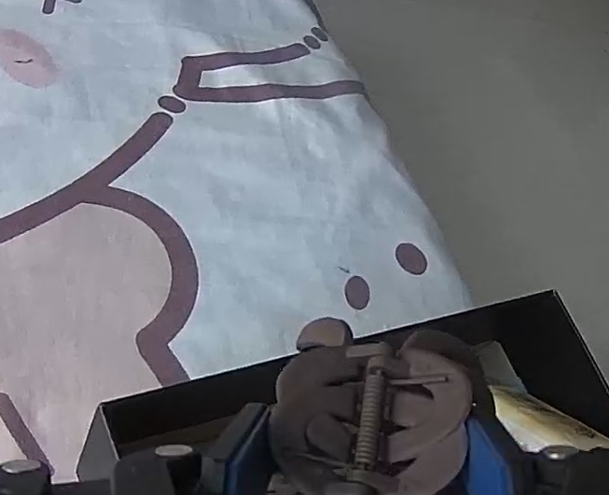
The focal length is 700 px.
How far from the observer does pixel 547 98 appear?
0.88m

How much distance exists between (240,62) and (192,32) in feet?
0.12

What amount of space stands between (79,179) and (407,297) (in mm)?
170

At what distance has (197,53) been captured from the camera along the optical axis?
1.271 feet

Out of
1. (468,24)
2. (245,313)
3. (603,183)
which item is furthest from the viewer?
(468,24)

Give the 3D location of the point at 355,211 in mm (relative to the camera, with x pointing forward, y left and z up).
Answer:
(367, -27, 19)

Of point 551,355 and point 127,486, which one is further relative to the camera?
point 551,355

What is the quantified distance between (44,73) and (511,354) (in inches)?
10.69

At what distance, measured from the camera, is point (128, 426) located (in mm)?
205

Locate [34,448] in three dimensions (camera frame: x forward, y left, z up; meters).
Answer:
(0.235, 0.100, -0.073)

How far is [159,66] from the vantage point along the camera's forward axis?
1.218 ft

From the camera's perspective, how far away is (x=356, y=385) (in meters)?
0.15

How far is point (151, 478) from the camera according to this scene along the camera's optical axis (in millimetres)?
94

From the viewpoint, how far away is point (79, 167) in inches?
12.32

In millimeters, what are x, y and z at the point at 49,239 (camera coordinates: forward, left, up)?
(286, 109, 4)

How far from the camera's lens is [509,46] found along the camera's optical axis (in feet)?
3.02

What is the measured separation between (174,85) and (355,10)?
19.85 inches

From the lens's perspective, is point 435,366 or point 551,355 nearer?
point 435,366

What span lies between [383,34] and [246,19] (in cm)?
41.8

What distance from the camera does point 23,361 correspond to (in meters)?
0.25

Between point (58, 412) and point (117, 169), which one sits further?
point (117, 169)

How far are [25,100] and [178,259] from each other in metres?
0.12

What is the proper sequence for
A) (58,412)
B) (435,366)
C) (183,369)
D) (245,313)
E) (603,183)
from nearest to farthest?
(435,366), (58,412), (183,369), (245,313), (603,183)
